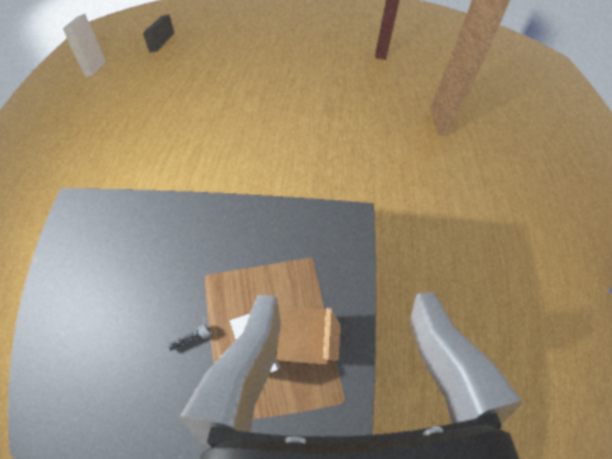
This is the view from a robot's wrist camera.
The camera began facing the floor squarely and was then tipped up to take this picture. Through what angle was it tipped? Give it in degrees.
26
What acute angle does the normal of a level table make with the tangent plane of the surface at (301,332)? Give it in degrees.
90
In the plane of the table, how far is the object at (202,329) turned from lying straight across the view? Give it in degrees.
28
